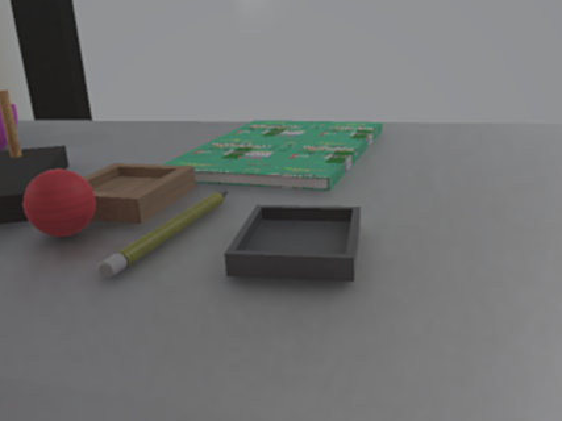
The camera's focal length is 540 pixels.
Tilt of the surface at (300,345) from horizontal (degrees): 0
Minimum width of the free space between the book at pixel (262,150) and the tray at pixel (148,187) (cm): 1.2
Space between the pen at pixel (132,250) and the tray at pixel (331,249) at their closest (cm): 3.7
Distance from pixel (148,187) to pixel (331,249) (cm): 14.0
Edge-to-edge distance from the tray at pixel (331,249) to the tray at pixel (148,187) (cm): 7.2
